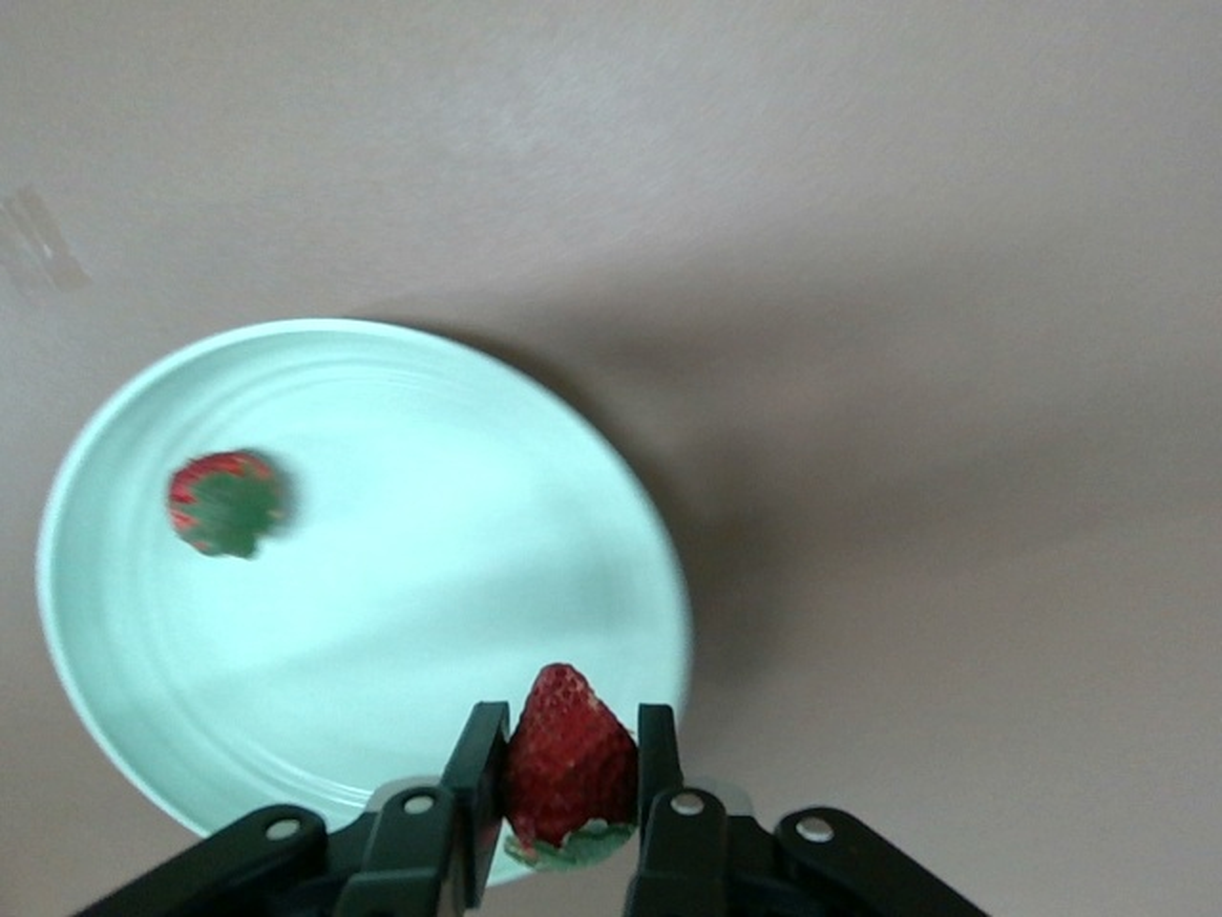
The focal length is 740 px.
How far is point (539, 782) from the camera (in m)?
0.136
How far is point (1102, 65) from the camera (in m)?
0.194
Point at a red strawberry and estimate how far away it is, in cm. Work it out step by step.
Location: (568, 765)
Edges: (569, 665), (569, 866)
Apparent size = 866 - 665 = 201 px
True size ≈ 3.8 cm
Distance = focal length · true size / apparent size = 740 · 3.8 / 201 = 14.0 cm
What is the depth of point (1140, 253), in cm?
20.8
